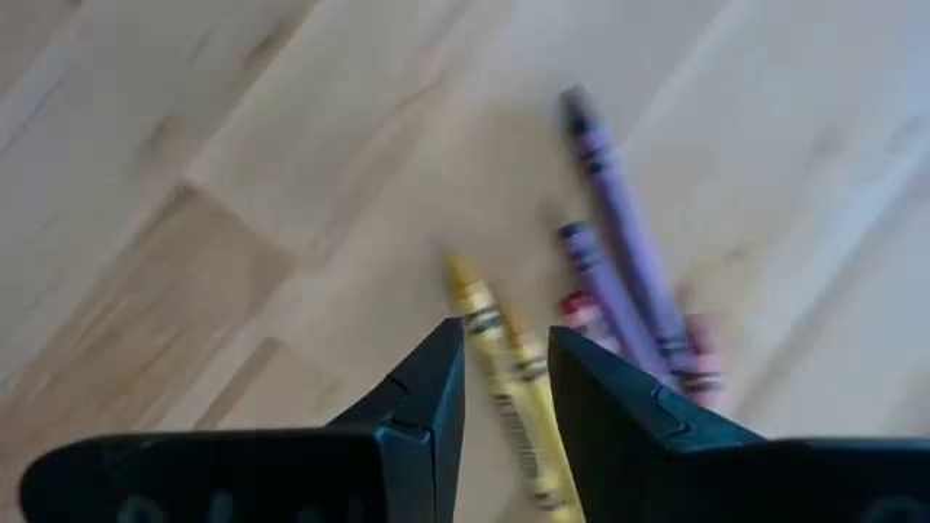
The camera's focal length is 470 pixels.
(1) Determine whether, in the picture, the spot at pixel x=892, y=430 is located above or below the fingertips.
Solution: Below.
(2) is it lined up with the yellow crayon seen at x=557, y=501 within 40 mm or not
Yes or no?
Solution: No.
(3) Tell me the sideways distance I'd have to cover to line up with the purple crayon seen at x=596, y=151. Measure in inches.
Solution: 1.0 in to the right.
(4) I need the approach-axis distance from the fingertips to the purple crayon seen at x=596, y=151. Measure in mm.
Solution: ~48 mm.
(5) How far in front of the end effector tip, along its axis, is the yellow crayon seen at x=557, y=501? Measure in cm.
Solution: ~1.5 cm.
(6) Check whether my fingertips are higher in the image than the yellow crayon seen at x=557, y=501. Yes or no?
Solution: Yes.
